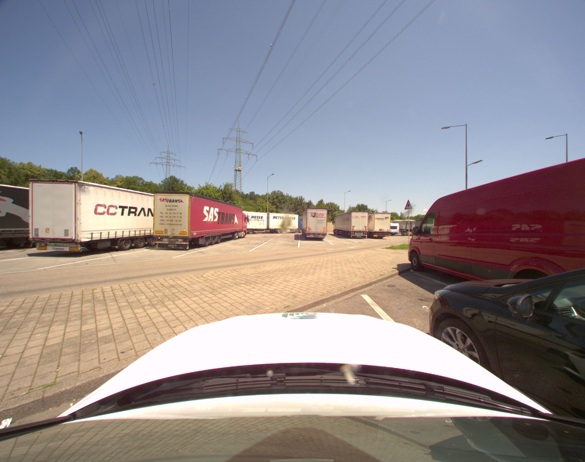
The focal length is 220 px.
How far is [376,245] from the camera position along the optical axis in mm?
20329

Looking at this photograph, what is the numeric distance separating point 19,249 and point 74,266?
9.42 m

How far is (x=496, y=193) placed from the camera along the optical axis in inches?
178

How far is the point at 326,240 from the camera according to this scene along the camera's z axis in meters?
28.4

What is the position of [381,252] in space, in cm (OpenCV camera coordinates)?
(497, 132, 1283)

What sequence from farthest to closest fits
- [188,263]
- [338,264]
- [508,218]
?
[188,263] → [338,264] → [508,218]

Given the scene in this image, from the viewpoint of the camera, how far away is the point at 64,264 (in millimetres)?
9847

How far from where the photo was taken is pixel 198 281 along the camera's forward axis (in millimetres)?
5883

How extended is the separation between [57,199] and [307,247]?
15872mm

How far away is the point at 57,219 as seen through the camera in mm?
11434

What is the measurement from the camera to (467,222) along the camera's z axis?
5.34m

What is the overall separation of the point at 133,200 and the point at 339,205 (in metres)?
63.8

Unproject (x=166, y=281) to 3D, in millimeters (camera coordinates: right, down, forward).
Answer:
(-3448, 1367, 5820)

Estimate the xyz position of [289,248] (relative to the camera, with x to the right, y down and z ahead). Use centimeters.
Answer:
(-64, 152, 1835)

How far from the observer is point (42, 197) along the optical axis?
1139cm

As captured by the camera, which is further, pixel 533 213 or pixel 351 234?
pixel 351 234

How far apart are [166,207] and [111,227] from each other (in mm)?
3208

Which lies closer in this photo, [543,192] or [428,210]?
[543,192]

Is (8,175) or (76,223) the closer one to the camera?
(76,223)

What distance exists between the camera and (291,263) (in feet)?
28.4

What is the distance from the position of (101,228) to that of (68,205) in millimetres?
1907

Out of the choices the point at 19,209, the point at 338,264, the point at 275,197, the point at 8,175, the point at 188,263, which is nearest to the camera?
the point at 338,264

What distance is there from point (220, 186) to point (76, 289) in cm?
4247
